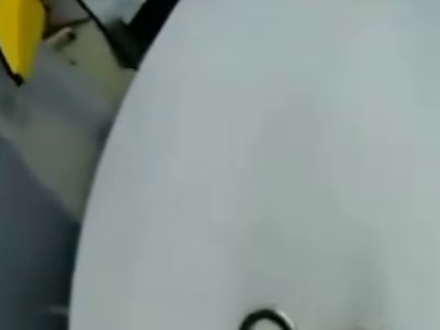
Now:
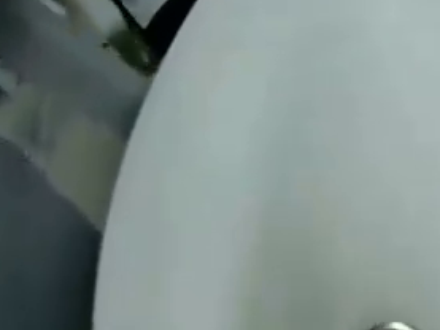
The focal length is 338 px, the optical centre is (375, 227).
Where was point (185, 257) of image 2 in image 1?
[140, 251]
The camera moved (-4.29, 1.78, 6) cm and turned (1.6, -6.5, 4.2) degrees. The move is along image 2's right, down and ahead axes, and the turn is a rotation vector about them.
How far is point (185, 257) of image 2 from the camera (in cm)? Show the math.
Same point in image 1: (140, 251)
Lens distortion: too large to triangulate
Depth by eye ≈ 14.1 cm
